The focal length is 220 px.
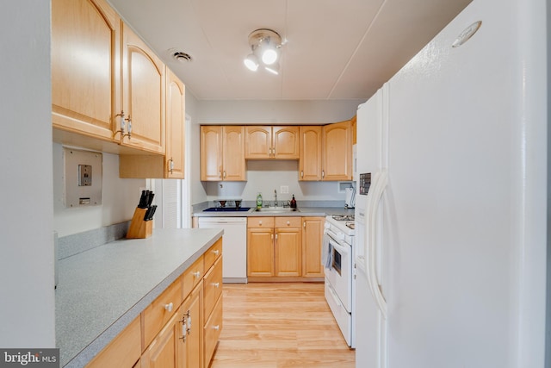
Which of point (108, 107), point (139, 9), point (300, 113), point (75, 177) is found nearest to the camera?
point (108, 107)

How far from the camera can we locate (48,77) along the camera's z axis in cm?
39

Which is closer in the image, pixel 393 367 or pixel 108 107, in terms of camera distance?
pixel 393 367

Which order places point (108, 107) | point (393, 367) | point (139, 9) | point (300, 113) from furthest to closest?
point (300, 113) > point (139, 9) > point (108, 107) > point (393, 367)

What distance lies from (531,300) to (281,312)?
85.9 inches

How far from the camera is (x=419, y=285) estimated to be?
0.68 metres

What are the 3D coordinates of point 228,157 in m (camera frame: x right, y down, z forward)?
(-0.67, -0.38, 3.20)

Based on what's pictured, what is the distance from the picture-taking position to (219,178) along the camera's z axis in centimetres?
319

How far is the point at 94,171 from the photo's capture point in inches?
53.1

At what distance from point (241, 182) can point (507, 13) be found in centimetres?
322

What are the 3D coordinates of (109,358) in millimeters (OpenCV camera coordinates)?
(-457, 482, 621)

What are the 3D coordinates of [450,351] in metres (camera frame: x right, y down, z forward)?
(0.44, 0.42, 0.57)

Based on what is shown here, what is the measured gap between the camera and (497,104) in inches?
17.5

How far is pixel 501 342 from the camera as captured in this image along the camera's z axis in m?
0.44

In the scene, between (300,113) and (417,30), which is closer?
(417,30)

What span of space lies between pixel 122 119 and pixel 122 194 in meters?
0.75

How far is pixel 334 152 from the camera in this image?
3.12 meters

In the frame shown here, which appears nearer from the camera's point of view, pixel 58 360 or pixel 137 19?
pixel 58 360

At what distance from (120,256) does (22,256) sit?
100 centimetres

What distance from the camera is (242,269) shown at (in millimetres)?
2893

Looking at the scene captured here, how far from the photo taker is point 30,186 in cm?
34

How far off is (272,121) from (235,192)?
47.7 inches

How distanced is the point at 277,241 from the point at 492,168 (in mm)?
2609
